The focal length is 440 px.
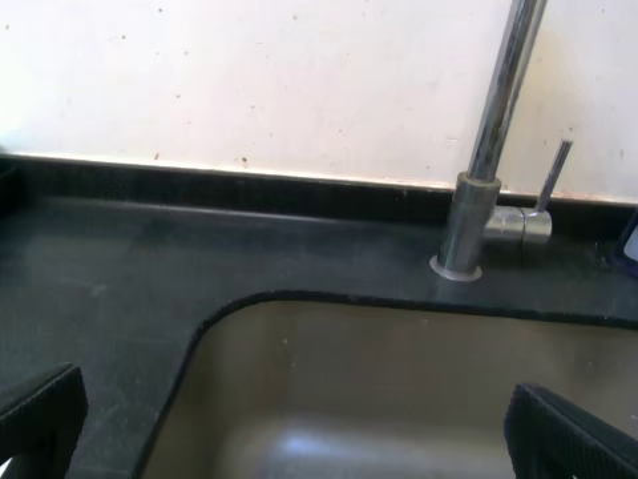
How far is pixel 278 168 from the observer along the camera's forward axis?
492 mm

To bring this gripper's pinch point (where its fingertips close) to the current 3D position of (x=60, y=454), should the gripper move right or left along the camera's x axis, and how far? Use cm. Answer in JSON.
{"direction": "left", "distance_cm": 4.8}

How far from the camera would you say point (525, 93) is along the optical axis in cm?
45.3

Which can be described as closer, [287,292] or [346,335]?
[346,335]

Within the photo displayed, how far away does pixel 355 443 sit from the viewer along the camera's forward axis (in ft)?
0.923

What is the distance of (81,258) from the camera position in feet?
1.338

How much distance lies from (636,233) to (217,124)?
1.446ft

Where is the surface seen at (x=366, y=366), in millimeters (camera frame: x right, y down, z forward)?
(35, 96, 332)

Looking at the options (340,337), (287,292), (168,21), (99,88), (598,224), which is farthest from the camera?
(598,224)

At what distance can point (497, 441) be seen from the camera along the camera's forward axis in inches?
12.01

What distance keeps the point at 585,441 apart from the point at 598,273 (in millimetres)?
439

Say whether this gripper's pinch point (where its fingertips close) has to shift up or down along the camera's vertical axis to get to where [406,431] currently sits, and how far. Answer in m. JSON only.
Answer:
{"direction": "down", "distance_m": 0.093}

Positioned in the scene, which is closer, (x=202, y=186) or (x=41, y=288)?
(x=41, y=288)

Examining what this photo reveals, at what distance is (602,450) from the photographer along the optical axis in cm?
7.1

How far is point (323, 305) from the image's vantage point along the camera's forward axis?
373 millimetres

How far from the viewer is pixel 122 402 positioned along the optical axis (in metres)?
0.271

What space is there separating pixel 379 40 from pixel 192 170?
0.240 metres

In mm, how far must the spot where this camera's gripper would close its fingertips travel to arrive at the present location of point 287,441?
200

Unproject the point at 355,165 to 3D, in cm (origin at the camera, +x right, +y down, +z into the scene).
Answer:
(4.0, -8.2, 48.9)

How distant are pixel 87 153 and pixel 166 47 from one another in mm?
159

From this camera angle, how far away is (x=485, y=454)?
0.963 feet

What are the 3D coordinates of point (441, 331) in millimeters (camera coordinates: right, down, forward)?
(102, 78, 369)

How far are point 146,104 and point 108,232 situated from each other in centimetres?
14.4

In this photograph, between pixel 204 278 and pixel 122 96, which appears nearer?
pixel 204 278

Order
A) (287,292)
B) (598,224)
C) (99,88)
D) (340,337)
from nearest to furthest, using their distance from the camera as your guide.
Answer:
(340,337), (287,292), (99,88), (598,224)

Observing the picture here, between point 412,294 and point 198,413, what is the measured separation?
207mm

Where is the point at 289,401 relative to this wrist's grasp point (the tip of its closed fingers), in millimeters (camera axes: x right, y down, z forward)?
(-16, 76, 202)
